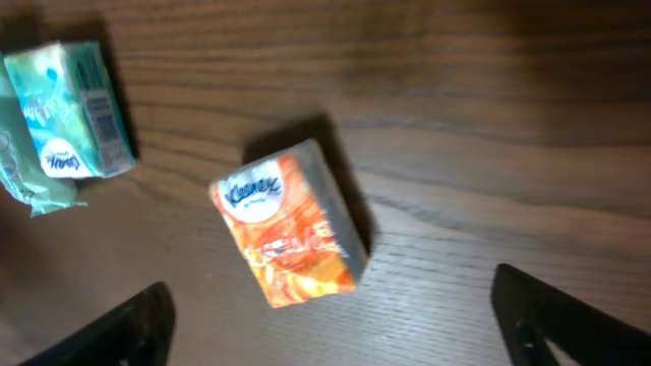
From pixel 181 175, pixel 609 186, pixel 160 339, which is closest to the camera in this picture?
pixel 160 339

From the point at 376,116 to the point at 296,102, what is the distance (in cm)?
4.0

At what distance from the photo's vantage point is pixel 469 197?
149 millimetres

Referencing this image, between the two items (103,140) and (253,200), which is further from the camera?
(103,140)

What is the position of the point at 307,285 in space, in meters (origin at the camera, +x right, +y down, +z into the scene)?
(-0.007, 0.049, 0.157)

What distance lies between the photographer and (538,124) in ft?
0.428

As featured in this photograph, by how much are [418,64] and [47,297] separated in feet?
1.270

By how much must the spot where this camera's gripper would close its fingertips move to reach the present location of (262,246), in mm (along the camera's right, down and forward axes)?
(-28, -4, 62)

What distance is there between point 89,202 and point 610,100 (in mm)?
311

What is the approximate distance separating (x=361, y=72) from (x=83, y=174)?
0.170 metres

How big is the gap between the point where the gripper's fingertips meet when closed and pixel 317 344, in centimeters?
13.6

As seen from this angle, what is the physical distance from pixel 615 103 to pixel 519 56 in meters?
0.038

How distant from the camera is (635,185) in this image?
0.126 meters

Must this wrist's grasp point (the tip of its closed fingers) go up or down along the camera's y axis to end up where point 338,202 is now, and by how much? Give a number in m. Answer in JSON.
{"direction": "up", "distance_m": 0.024}

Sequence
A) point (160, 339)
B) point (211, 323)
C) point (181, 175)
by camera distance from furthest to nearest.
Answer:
point (211, 323)
point (181, 175)
point (160, 339)

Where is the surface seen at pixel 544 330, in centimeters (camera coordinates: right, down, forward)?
(4.5, 3.0, 6.6)

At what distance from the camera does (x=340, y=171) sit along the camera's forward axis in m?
0.166

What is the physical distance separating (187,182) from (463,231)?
0.159 meters

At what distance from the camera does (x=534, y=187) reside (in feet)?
0.454

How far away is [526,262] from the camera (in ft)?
0.490

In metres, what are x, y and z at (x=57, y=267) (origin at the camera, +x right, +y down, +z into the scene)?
(-0.236, 0.077, 0.290)

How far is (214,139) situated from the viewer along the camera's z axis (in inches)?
7.34

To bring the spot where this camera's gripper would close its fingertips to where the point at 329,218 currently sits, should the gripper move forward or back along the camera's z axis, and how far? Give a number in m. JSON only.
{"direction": "forward", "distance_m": 0.056}

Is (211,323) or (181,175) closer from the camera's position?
(181,175)

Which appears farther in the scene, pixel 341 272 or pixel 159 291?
pixel 341 272

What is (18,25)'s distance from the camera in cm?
21.1

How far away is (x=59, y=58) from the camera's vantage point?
171mm
